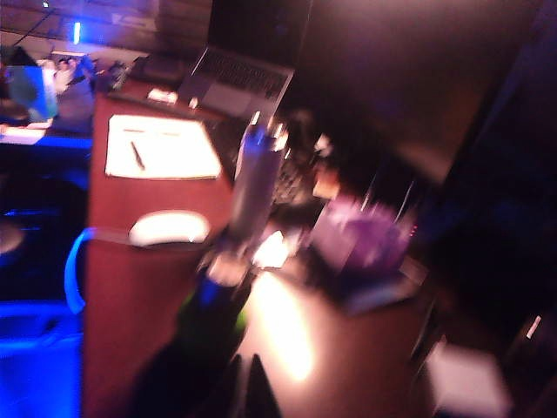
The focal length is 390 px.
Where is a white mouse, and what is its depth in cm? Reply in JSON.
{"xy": [161, 226], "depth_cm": 63.0}
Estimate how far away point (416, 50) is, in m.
0.743
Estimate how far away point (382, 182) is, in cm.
92.4
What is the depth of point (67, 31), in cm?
143.2
